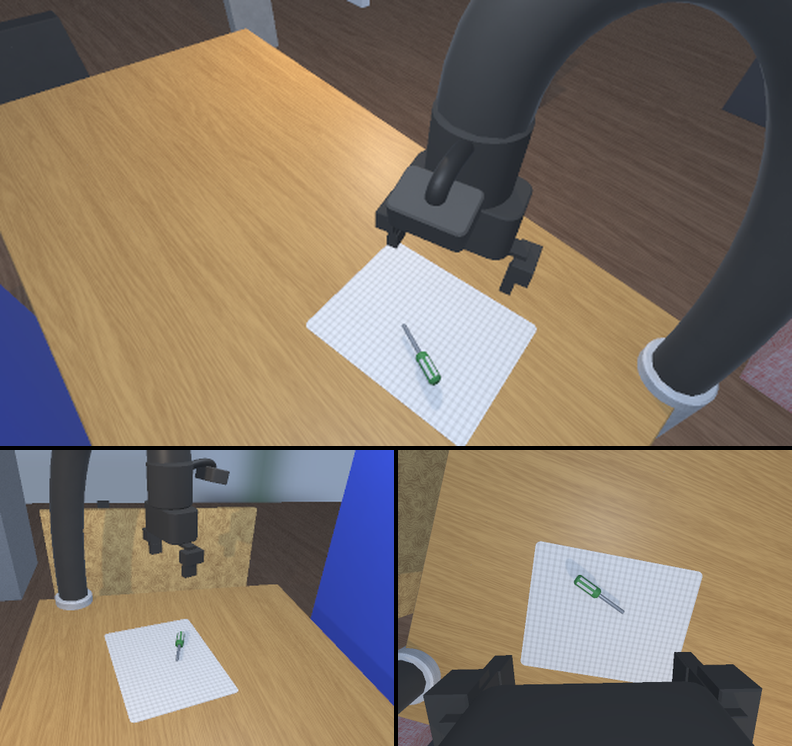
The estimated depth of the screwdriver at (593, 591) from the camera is 32.1cm.
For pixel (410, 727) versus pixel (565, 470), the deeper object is pixel (410, 727).
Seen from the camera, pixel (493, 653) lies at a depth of 35.6cm.
